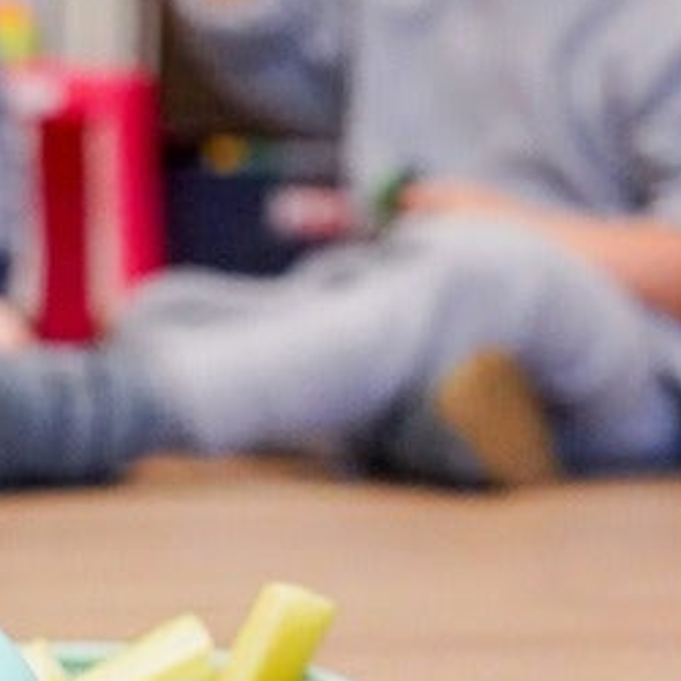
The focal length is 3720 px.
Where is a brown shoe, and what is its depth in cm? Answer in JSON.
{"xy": [472, 429], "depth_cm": 199.1}
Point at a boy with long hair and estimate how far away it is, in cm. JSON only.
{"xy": [478, 132], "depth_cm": 225.5}
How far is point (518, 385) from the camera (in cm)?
202.9
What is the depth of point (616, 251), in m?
2.122
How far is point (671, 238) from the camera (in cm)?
212.1
